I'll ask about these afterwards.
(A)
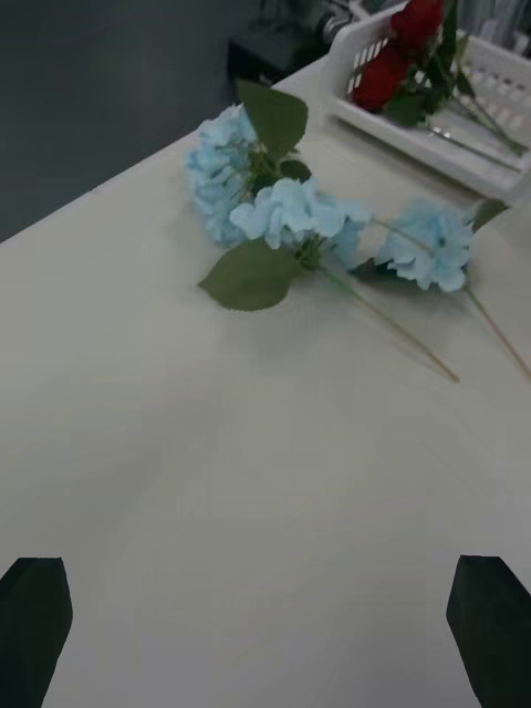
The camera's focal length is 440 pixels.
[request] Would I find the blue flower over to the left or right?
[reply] right
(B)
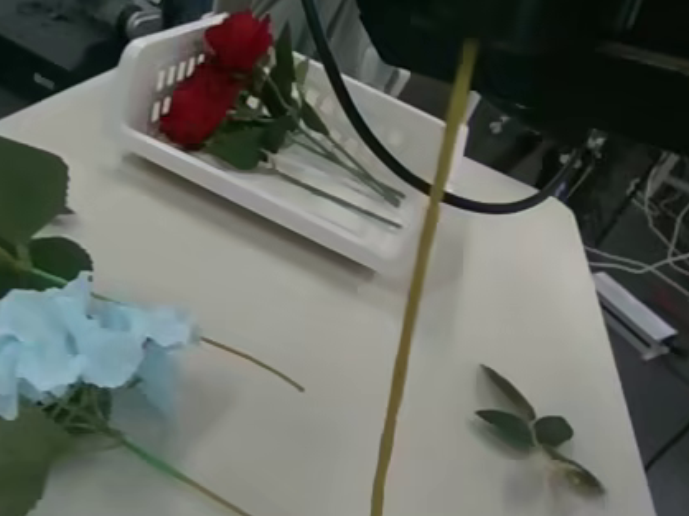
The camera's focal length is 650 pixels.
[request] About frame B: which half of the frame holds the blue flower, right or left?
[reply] left
